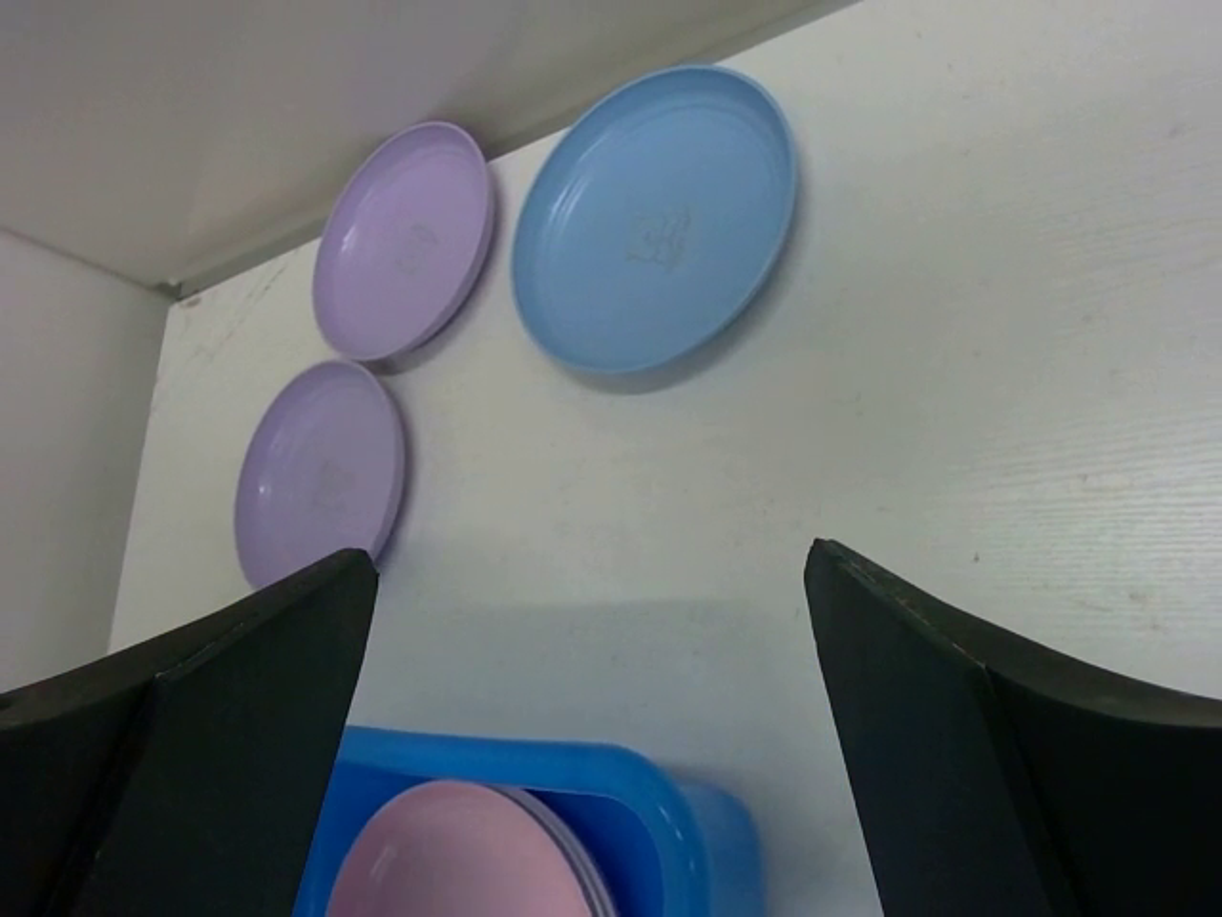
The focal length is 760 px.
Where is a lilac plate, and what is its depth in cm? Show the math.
Position in the image: (409, 228)
Edge pixels: (349, 355), (462, 129)
Size in pixels = √((462 - 349)² + (355 - 129)²) = 253 px
Actual size ≈ 19.6 cm
Distance from the camera = focal length × actual size / size in pixels = 760 × 19.6 / 253 = 58.9 cm
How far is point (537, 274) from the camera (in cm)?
50.6
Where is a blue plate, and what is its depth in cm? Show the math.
Position in the image: (659, 205)
Edge pixels: (581, 369), (729, 71)
Size in pixels = √((729 - 581)² + (369 - 71)²) = 333 px
Actual size ≈ 19.6 cm
Distance from the camera = focal length × actual size / size in pixels = 760 × 19.6 / 333 = 44.7 cm
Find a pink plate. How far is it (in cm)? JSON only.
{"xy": [451, 849], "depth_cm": 42.3}
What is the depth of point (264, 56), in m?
0.528
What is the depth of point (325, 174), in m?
0.659
